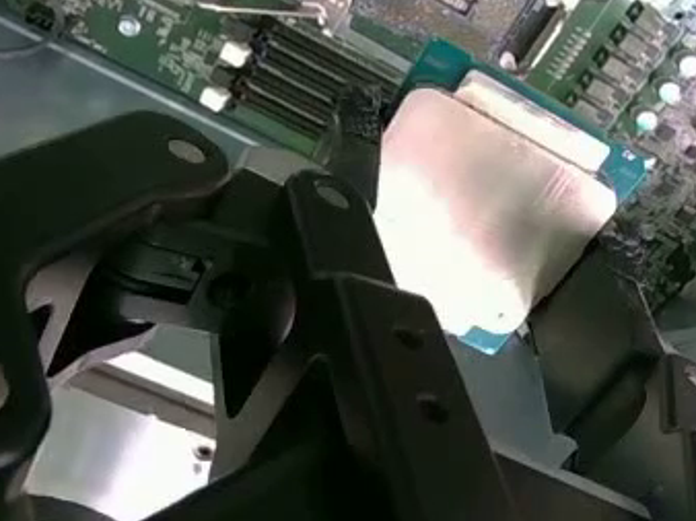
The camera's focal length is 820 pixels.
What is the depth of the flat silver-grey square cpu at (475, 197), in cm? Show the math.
Actual size ≈ 4.3 cm
Edges: (387, 127), (567, 269)
Size in pixels = √((567 - 387)² + (269 - 127)²) = 229 px
Depth = focal length · actual size / size in pixels = 820 · 4.3 / 229 = 15.4 cm
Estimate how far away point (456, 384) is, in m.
0.083
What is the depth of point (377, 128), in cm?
13.6
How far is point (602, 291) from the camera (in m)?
0.141
